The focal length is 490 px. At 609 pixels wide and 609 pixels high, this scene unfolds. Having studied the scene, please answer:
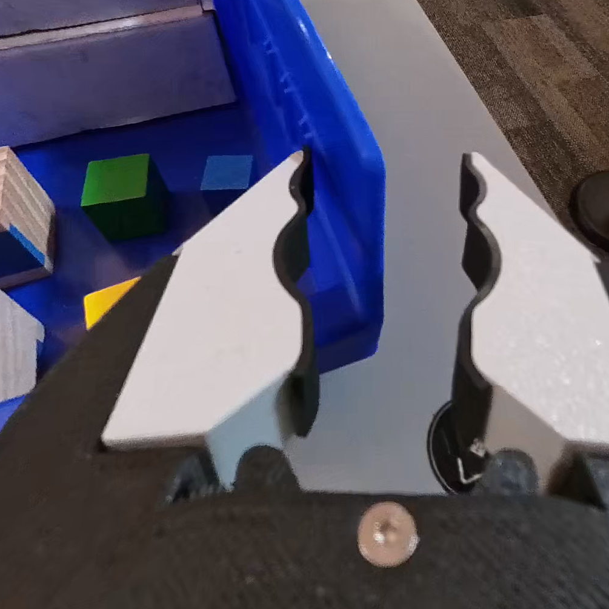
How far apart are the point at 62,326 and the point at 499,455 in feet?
0.62

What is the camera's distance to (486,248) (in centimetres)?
9.5

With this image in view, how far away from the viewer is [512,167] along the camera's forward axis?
0.23m

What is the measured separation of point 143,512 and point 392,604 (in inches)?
1.18

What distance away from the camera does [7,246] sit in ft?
0.67

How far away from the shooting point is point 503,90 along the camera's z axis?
124.7 cm

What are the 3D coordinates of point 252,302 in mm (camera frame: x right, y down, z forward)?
(-8, -2, 87)

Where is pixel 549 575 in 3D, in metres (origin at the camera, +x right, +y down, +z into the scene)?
(0.024, 0.025, 0.050)

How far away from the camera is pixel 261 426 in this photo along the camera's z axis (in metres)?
0.07

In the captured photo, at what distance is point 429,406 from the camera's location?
0.598ft

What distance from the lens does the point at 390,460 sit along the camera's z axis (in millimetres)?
176

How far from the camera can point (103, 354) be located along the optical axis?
0.08 m

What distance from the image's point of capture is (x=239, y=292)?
0.09 meters

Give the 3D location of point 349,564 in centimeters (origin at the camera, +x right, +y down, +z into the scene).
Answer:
(0.5, 2.4, 5.5)
